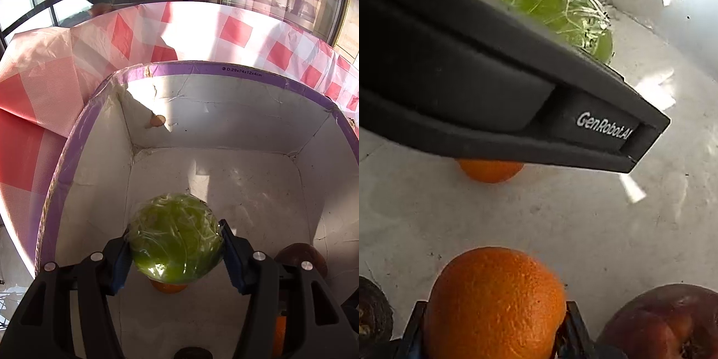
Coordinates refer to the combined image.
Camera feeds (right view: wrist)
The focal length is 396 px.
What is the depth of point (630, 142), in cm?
9.2
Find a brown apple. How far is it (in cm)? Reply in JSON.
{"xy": [675, 342], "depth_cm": 12.9}
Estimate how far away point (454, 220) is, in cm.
21.0
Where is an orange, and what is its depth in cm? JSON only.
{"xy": [494, 323], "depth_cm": 9.3}
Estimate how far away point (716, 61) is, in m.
0.217
